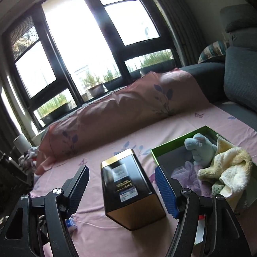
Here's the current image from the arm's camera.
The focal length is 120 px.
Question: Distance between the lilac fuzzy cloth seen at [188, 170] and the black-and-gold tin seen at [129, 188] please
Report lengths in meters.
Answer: Estimated: 0.170 m.

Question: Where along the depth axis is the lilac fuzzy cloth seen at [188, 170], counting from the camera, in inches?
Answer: Depth: 10.6 in.

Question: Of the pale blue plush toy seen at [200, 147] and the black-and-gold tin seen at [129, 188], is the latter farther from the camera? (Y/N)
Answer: N

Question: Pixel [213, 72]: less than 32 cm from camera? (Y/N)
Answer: N

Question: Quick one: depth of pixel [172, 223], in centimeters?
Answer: 19.5 cm from the camera.

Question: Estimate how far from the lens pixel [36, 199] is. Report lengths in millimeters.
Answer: It's roughly 57 mm from the lens.

